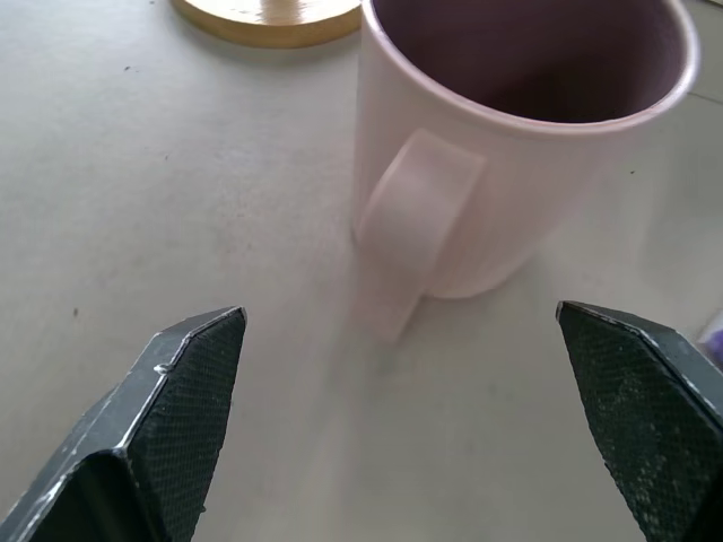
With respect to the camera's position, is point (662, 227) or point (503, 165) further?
point (662, 227)

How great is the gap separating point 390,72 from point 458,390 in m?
0.104

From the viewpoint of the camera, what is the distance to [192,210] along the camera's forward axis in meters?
0.183

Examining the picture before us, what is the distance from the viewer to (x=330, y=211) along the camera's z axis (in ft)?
0.611

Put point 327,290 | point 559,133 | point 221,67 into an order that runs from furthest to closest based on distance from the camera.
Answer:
point 221,67, point 327,290, point 559,133

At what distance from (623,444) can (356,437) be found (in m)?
0.086

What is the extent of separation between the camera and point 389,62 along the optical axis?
0.098m

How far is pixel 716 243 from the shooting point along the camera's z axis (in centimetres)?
19.1

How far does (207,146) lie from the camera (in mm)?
198

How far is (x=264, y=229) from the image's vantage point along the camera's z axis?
0.591ft

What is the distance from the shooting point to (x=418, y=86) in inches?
3.74

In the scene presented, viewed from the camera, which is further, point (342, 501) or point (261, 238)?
point (261, 238)

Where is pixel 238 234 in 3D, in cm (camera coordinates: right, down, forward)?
(-4.7, -1.5, 17.9)

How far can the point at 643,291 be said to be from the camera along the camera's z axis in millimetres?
176

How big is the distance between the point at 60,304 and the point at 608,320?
174 mm

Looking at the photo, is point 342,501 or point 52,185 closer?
point 342,501

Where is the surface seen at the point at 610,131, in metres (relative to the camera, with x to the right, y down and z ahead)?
(0.054, -0.030, 0.094)

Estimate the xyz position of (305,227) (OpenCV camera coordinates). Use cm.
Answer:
(-2.0, -1.8, 18.2)

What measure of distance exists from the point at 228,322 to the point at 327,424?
69 millimetres

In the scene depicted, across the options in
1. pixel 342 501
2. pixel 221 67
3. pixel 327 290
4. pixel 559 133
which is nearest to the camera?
pixel 559 133

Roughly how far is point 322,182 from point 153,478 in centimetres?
14.9

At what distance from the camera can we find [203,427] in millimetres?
77

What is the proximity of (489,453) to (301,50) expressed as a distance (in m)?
0.208
